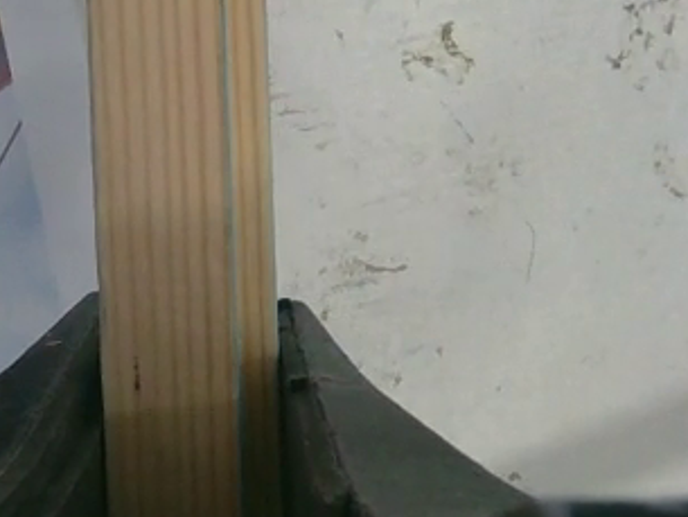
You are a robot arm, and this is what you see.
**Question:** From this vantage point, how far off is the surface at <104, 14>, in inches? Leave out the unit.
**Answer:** 4.0

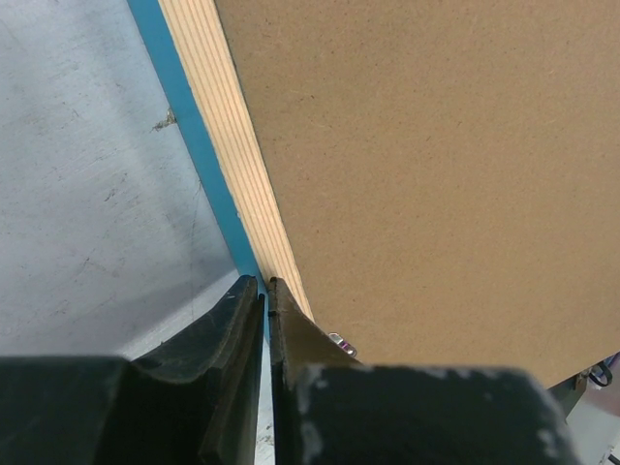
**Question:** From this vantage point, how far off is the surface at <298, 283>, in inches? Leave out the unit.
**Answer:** 6.7

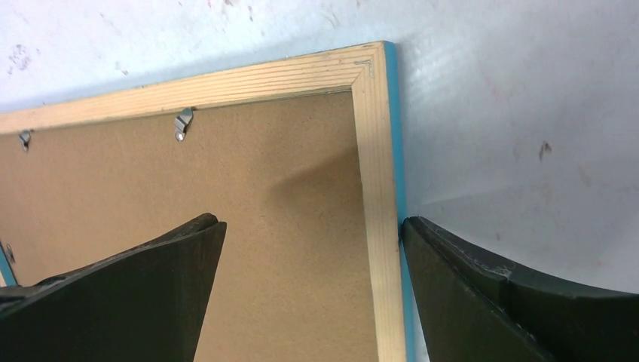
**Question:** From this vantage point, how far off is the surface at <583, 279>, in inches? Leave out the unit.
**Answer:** 5.4

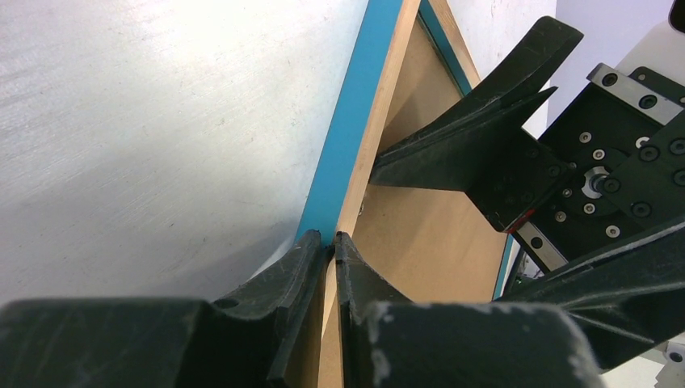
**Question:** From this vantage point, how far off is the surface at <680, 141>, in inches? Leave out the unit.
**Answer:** 5.4

